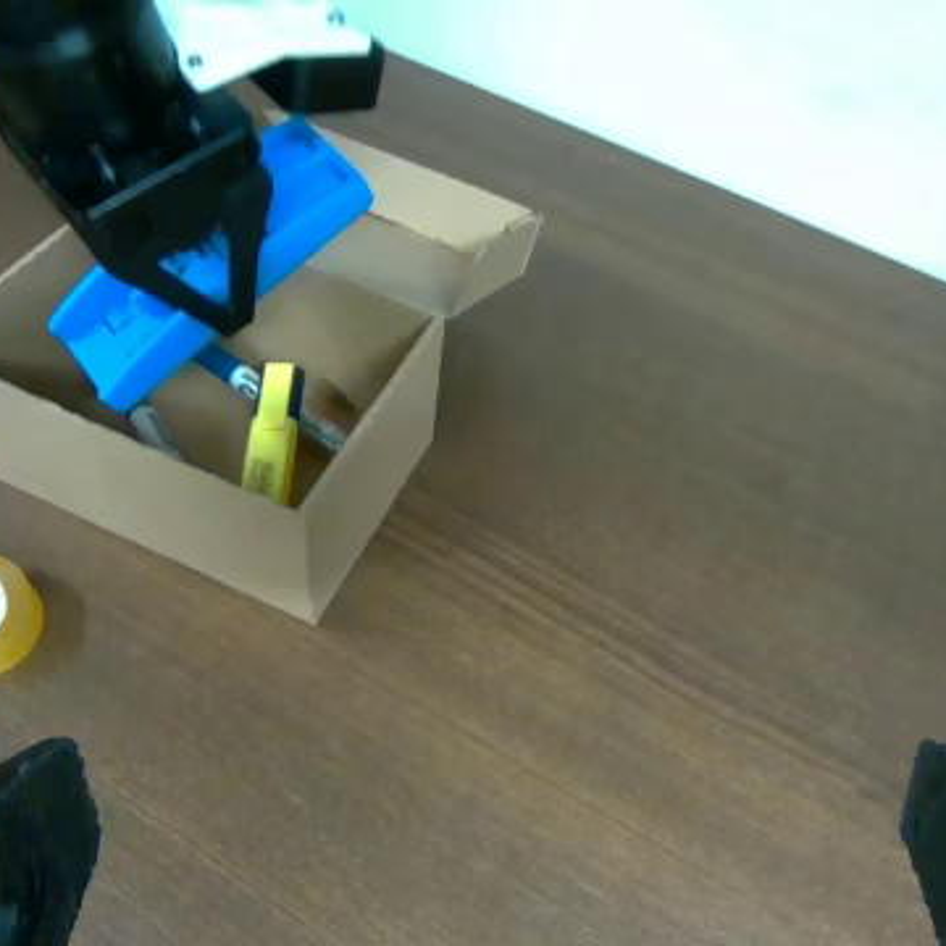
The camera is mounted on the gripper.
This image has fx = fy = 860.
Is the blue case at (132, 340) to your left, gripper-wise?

Yep.

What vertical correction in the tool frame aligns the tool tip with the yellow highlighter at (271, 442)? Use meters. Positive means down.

+0.101

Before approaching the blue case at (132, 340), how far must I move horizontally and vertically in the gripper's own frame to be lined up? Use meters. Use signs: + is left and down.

(+0.162, +0.029)

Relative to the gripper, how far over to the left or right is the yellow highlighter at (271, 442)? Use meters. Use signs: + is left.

+0.126

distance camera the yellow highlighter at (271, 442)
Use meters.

0.447

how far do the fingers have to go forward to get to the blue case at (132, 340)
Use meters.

0.280

